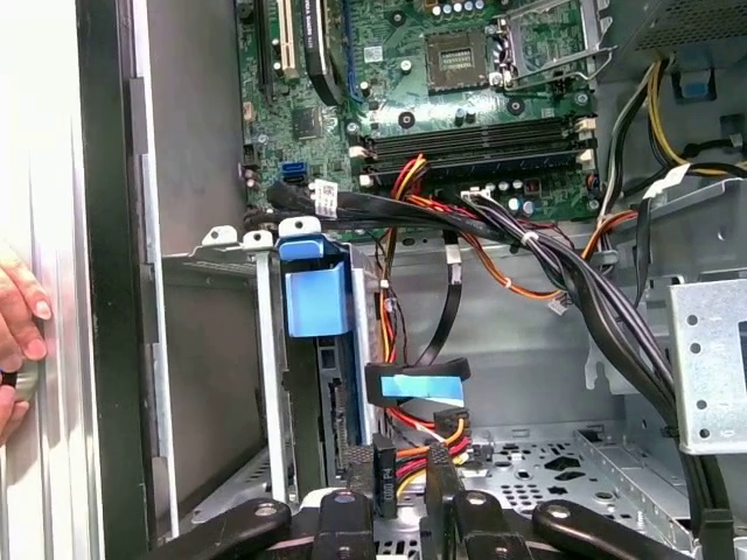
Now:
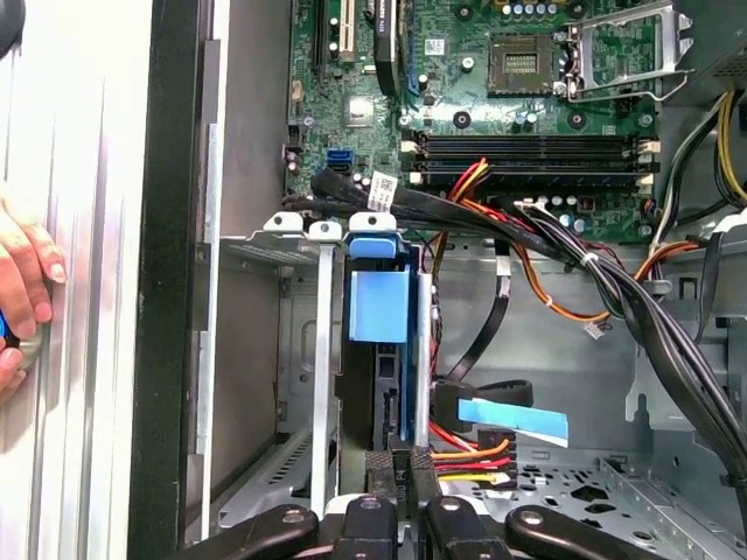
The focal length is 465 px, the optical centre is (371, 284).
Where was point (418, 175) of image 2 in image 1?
[366, 177]
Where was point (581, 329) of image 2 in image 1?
[546, 307]
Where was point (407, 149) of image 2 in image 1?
[356, 154]
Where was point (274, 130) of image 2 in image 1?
[230, 151]
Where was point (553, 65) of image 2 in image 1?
[488, 58]
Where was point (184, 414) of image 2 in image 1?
[144, 421]
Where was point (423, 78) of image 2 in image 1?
[364, 85]
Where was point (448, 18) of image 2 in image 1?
[383, 25]
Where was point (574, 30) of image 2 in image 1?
[503, 22]
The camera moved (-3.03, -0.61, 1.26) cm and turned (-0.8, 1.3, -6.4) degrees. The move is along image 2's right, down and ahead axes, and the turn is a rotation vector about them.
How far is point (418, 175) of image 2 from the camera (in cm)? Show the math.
Same point in image 1: (366, 177)
Lens distortion: small
Corrected for the turn = (366, 177) rotated by (0.8, -1.3, 6.4) degrees = (368, 170)
Parallax in x = 368 - 418 = -50 px
Pixels from centre = 368 - 371 = -3 px
Depth = (focal length * move right - pixels from centre * move ahead) / parallax = (465 * (-3.03) - (-3) * 1.26) / (-50) = (-1408.95 - (-3.78)) / (-50) = -1405.17 / (-50) = 28.1 cm
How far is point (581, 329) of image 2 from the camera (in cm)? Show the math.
Same point in image 1: (546, 307)
Lens distortion: small
Corrected for the turn = (546, 307) rotated by (0.8, -1.3, 6.4) degrees = (531, 319)
Parallax in x = 531 - 581 = -50 px
Pixels from centre = 531 - 371 = 160 px
Depth = (focal length * move right - pixels from centre * move ahead) / parallax = (465 * (-3.03) - 160 * 1.26) / (-50) = (-1408.95 - 201.6) / (-50) = -1610.55 / (-50) = 32.2 cm
